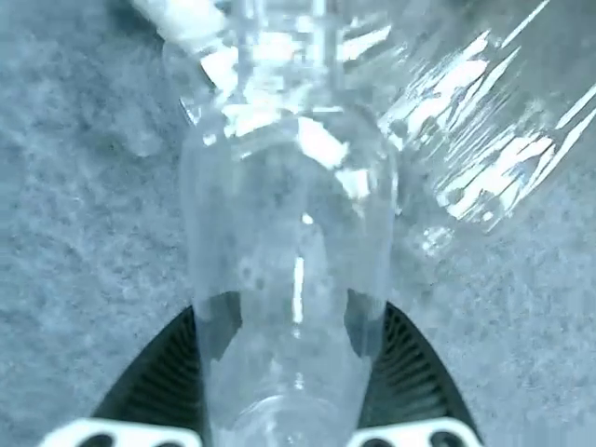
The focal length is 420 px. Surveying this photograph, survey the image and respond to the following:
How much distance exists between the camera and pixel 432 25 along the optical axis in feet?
0.648

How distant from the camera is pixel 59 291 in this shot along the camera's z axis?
0.162 m

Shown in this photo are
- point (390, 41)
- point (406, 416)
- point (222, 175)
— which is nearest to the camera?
point (406, 416)

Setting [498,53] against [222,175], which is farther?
[498,53]

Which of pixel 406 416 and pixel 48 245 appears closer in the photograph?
pixel 406 416

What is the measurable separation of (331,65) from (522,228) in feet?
0.418

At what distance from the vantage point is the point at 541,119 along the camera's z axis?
0.215 metres

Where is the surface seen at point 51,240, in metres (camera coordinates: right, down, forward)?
(-0.098, 0.006, 0.161)

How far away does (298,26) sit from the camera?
0.166 meters

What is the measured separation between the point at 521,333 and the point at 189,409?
7.38 inches

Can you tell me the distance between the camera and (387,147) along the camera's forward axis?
0.616 ft

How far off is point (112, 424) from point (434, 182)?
0.167 metres

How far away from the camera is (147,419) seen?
7.8cm

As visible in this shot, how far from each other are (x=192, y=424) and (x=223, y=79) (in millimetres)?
127

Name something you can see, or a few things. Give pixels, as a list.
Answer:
- bottle (290,186)

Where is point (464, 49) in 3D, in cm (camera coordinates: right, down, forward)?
(7.5, -8.4, 20.2)

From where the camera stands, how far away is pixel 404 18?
7.64 inches

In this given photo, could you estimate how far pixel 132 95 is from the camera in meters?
0.165
